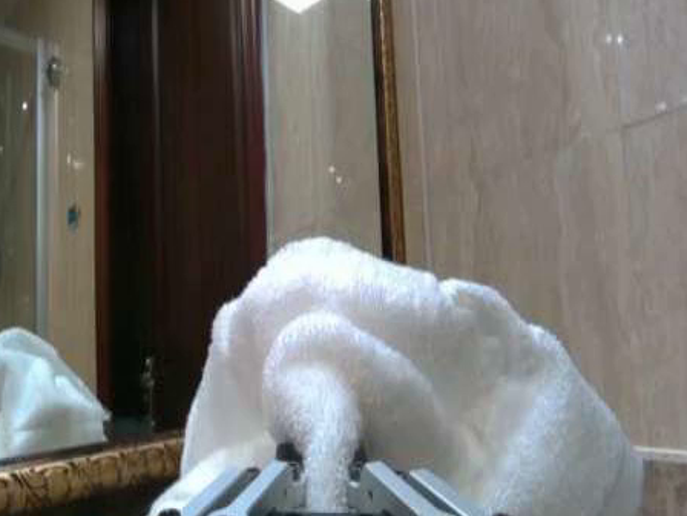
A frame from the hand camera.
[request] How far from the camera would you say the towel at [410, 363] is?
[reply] Approximately 20.3 cm.
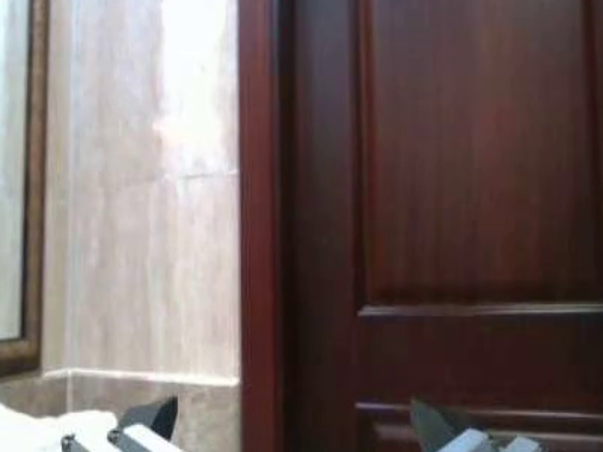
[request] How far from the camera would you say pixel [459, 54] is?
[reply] Approximately 93.8 cm.
